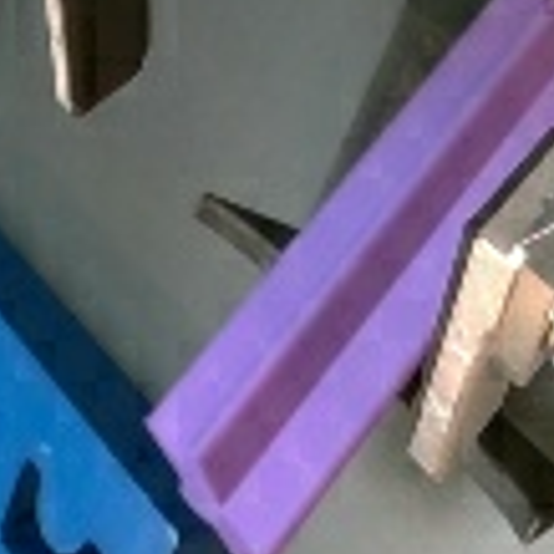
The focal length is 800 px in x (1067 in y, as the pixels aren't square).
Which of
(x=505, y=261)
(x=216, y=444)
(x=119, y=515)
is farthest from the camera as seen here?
(x=119, y=515)

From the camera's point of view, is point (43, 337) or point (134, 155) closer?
point (43, 337)

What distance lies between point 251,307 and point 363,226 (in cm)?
3.2

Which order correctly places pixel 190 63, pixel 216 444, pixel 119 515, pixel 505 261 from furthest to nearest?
1. pixel 190 63
2. pixel 119 515
3. pixel 216 444
4. pixel 505 261

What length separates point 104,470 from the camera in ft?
0.95

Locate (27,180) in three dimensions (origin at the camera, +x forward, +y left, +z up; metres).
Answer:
(0.387, 0.123, 0.036)

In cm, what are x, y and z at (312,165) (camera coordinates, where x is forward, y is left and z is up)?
(31.4, -1.3, 3.2)

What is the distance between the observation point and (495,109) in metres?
0.22

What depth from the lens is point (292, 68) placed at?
0.32 m

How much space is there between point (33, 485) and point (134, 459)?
0.180ft

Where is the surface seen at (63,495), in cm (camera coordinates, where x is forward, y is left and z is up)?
(29.8, 8.3, -6.3)

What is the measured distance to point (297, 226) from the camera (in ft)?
1.03

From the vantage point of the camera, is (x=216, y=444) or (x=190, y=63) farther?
(x=190, y=63)

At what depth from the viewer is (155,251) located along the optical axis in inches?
13.66

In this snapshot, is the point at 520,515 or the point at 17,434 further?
the point at 17,434

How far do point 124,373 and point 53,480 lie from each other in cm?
5.9

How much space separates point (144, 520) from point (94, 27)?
17.1 cm

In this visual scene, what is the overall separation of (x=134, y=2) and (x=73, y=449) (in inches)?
7.19

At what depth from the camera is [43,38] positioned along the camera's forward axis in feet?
1.27

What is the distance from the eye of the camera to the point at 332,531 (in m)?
0.30

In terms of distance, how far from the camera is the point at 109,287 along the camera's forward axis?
35.8 cm

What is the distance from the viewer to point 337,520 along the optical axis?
297 mm

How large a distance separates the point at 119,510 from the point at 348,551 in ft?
0.28
